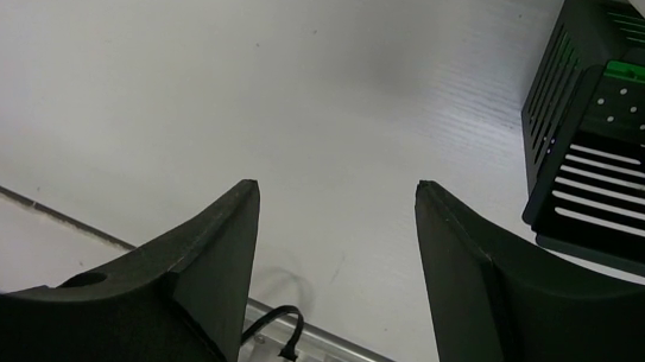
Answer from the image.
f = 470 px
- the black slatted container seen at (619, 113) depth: 25.7 centimeters
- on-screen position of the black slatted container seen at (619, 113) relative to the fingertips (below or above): Above
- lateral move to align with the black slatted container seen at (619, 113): Right 15.6 centimeters
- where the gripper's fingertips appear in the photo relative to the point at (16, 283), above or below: Above
